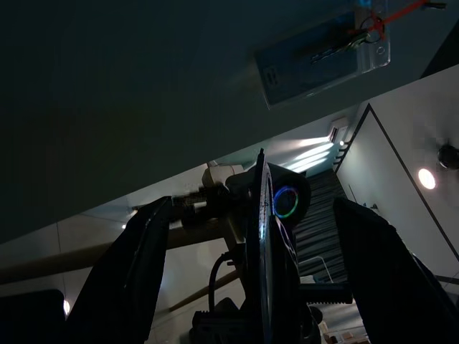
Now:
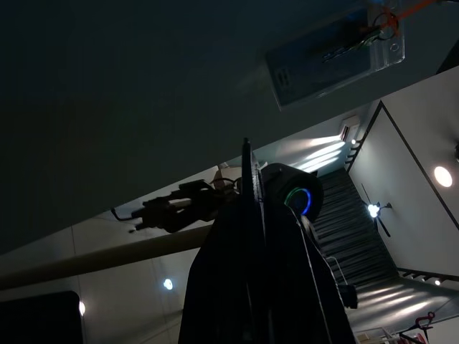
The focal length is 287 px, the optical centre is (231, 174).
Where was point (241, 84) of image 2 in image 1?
[230, 83]
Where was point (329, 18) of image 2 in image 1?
[318, 20]
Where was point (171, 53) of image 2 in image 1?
[160, 49]
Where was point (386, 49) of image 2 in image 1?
[373, 52]
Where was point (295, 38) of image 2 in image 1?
[284, 38]
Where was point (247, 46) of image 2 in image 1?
[237, 45]
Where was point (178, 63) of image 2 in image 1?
[167, 59]
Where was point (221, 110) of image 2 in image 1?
[211, 107]
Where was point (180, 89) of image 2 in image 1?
[169, 86]
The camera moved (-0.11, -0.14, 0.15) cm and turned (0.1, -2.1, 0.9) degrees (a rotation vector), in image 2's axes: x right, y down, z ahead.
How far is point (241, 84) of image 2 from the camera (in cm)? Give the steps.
In image 1: (230, 83)
Lens distortion: small
With the camera's turn undone = (230, 83) rotated by (-0.1, 2.1, -0.9) degrees = (239, 83)
Shift in x = 239 - 241 = -2 px, too small to triangulate
Estimated depth ≈ 26.4 cm
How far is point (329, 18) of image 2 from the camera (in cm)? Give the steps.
In image 1: (318, 20)
Lens distortion: small
With the camera's turn undone = (318, 20) rotated by (-0.1, 2.1, -0.9) degrees = (327, 17)
Shift in x = 327 - 329 = -2 px, too small to triangulate
Estimated depth ≈ 22.1 cm
